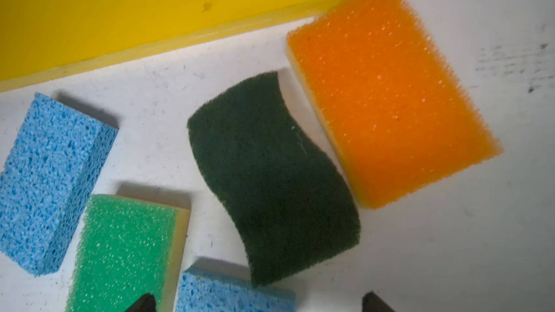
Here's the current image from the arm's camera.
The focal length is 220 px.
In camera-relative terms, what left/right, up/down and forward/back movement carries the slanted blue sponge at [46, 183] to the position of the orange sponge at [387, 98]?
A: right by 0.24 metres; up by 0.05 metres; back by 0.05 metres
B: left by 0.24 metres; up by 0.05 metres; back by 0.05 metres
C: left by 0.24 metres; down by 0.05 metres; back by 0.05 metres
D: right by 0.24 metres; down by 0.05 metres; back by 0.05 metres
A: right by 0.24 metres; up by 0.05 metres; back by 0.05 metres

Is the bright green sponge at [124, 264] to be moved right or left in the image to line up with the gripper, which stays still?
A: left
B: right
B: right

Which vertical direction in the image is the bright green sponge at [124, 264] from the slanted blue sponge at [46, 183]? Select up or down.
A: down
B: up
A: down

